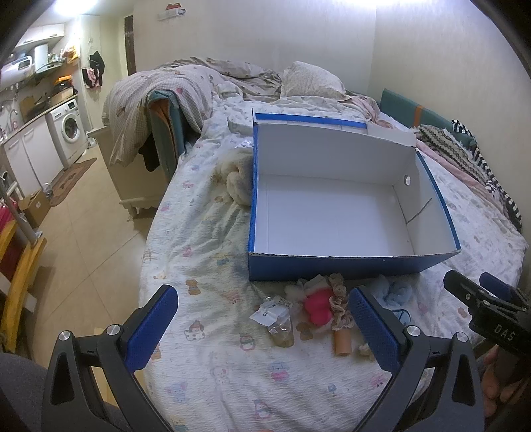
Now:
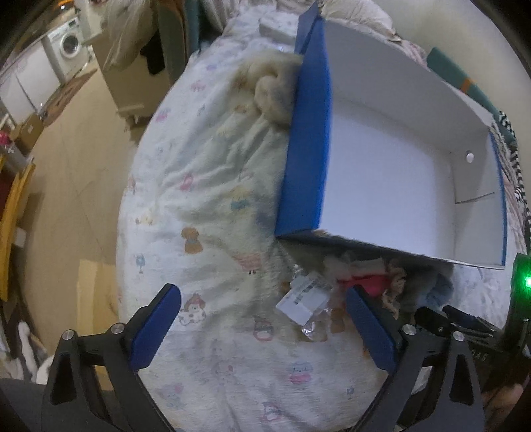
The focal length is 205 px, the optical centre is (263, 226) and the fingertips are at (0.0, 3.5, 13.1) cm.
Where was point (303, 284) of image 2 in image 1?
[269, 304]
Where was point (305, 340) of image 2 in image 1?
[278, 345]
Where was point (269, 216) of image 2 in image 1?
[243, 267]
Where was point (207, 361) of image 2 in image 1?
[206, 365]
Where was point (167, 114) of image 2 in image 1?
[168, 206]
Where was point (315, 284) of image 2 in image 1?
[278, 303]
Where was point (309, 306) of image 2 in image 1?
[273, 316]
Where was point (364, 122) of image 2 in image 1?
[305, 189]
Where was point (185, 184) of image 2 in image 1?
[186, 253]
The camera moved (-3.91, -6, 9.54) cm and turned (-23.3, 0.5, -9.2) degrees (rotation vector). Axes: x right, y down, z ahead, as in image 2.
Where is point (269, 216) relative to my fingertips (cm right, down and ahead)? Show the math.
Same point in image 1: (243, 267)
Lens distortion: small
Without the rotation = (243, 267) rotated by (23.3, -0.5, 9.2) degrees = (242, 179)
Disparity in y = 179 - 216 = -37 px
Pixels from centre = 179 - 226 = -47 px
Depth = (focal length × move down - pixels from centre × move ahead) / disparity = (205 × (-6) - (-47) × 9.54) / (-37) = (-1230 - (-448.38)) / (-37) = -781.62 / (-37) = 21.1 cm
Right of the camera = (x - centre x) × depth / focal length = (269 - 263) × 21.1 / 205 = 0.6 cm
Down from the camera = (y - centre y) × depth / focal length = (216 - 226) × 21.1 / 205 = -1.0 cm
Offset = (right, down, depth) - fingertips = (0.6, -1.0, 21.1) - (0.0, 3.5, 13.1) = (0.6, -4.5, 8.0) cm
Between the fingers? no
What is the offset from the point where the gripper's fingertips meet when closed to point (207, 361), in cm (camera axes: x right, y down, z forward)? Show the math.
Same point in image 1: (206, 365)
Lens distortion: significant, but it mostly cancels in the depth
Without the rotation = (206, 365) rotated by (23.3, -0.5, 9.2) degrees = (201, 257)
Disparity in y = 257 - 361 = -104 px
Pixels from centre = 257 - 226 = 31 px
Depth = (focal length × move down - pixels from centre × move ahead) / disparity = (205 × (-6) - 31 × 9.54) / (-104) = (-1230 - 295.74) / (-104) = -1525.74 / (-104) = 14.7 cm
Right of the camera ≈ -4.9 cm
Down from the camera ≈ 11.9 cm
Offset = (right, down, depth) - fingertips = (-4.9, 11.9, 14.7) - (0.0, 3.5, 13.1) = (-4.9, 8.4, 1.6) cm
Between the fingers? no
